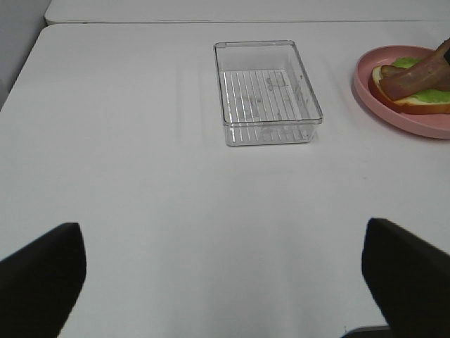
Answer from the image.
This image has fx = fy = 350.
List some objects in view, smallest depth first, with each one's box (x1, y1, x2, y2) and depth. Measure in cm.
- pink plate: [354, 46, 450, 139]; 51.4 cm
- sandwich: [368, 39, 450, 114]; 52.4 cm

